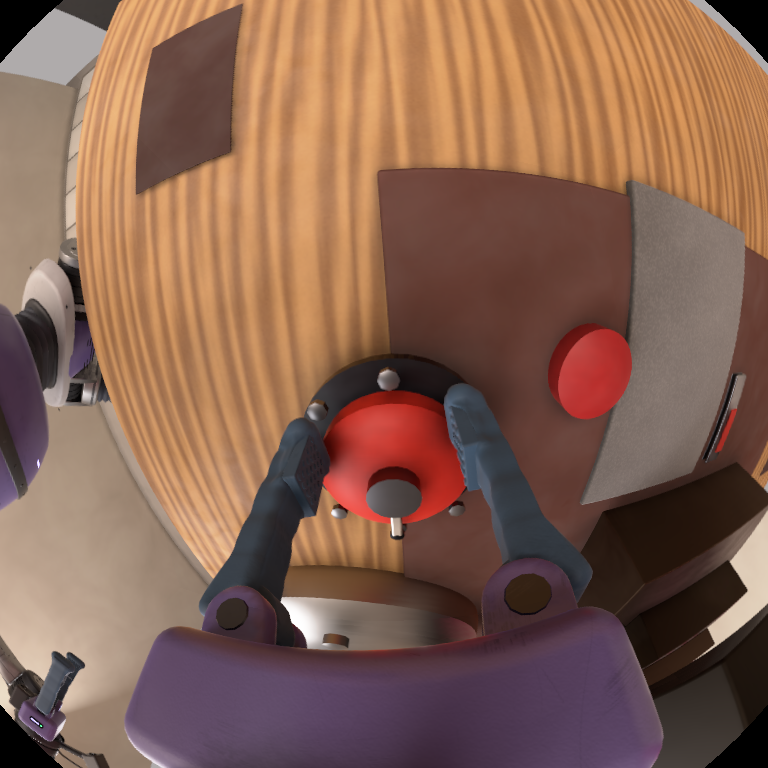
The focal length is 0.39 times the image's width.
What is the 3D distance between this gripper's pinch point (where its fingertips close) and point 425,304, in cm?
6.7

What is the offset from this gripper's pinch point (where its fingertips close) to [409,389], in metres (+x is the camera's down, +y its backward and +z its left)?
(-0.019, -0.017, -0.013)

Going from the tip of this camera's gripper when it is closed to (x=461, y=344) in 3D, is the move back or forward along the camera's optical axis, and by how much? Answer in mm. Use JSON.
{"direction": "forward", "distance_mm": 22}

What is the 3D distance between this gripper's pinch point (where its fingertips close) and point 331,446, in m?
0.027

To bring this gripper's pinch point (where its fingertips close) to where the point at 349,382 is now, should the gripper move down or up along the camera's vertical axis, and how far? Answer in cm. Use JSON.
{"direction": "up", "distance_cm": 2.2}

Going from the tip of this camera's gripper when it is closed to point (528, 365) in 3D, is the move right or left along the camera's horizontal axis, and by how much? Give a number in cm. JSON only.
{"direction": "right", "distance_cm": 8.2}

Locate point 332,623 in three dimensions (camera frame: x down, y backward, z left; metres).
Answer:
(0.219, -0.212, 0.047)

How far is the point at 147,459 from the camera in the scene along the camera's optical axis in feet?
0.697

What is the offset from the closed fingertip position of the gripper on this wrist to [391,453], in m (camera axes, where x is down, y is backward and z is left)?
(0.010, 0.001, -0.003)

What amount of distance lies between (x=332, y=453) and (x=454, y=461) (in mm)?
58

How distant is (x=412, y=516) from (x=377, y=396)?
69mm

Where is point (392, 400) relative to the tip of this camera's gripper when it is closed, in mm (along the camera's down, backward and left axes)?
(-14, -3, -4)

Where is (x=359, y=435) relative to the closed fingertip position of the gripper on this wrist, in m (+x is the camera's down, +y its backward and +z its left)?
(0.002, 0.000, 0.011)

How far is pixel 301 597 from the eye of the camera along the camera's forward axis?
0.221 m

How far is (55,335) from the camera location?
1.149 feet

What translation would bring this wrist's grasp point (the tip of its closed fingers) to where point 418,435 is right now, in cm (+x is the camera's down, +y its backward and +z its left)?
(0.1, 0.2, -1.5)

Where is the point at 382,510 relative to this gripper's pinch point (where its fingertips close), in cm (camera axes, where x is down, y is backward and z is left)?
(3.8, 0.0, 0.1)

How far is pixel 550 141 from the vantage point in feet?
0.358

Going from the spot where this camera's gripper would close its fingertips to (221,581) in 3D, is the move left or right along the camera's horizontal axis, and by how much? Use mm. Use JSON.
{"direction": "left", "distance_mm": 44}

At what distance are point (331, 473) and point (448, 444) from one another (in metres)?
0.059
